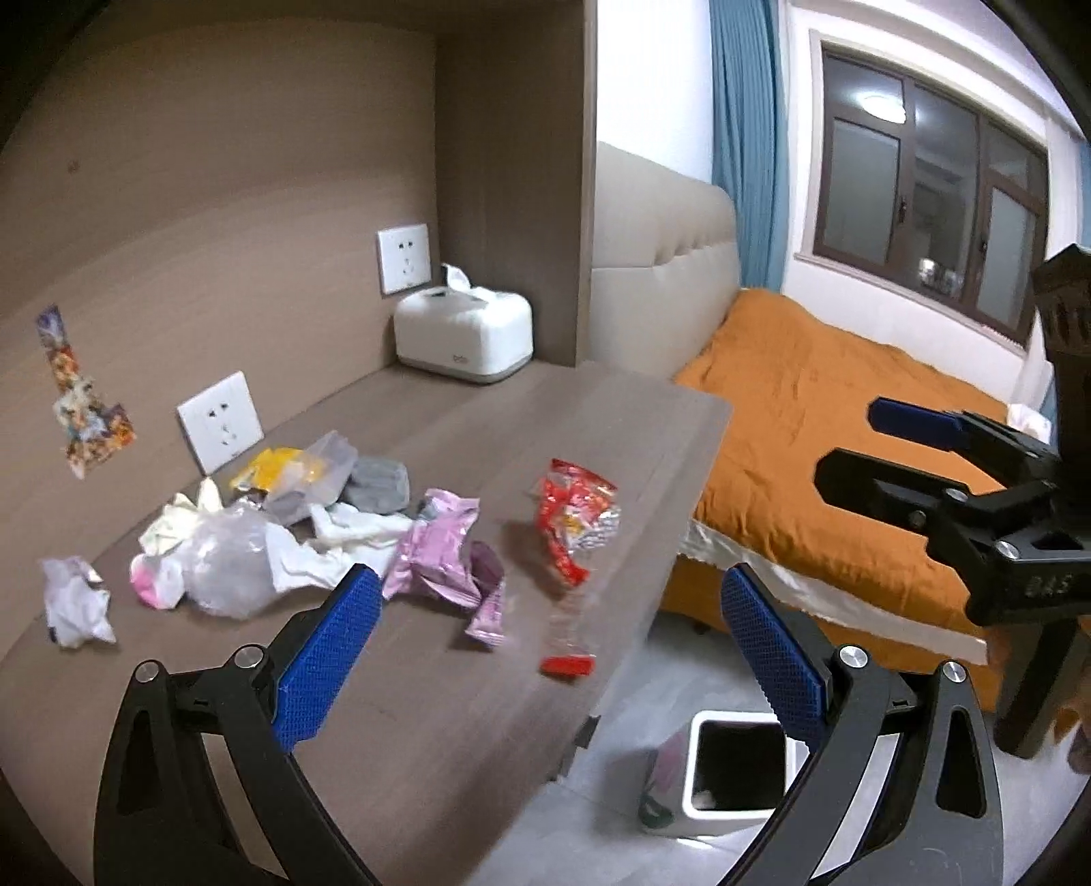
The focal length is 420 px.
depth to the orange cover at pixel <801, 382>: 113.4 centimeters
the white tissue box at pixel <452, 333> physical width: 10.1 centimeters
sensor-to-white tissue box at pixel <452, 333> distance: 47.0 centimeters
